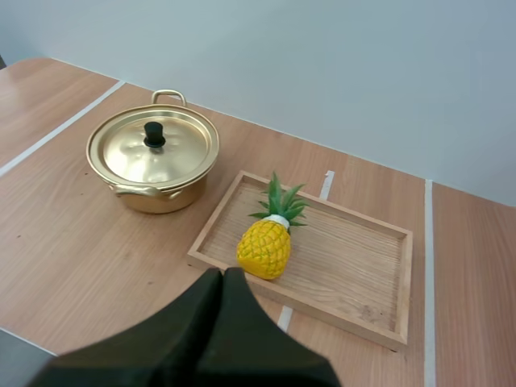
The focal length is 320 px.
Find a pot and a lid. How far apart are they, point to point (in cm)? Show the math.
Pot: pixel (159, 199), depth ~ 37.1 cm
Lid: pixel (184, 147), depth ~ 41.7 cm
Offset in the image plane ~ 7.2 cm
Depth offset = 41.7 - 37.1 = 4.6 cm
Straight-line distance = sqrt(offset in the image plane**2 + depth offset**2) = sqrt(7.2**2 + 4.6**2) = 8.5 cm
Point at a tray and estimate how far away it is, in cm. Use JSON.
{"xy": [347, 258], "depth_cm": 40.9}
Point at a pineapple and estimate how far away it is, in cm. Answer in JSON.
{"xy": [265, 246], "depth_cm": 34.1}
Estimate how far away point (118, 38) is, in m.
0.564
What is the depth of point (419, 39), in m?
0.401
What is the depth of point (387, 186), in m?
0.517
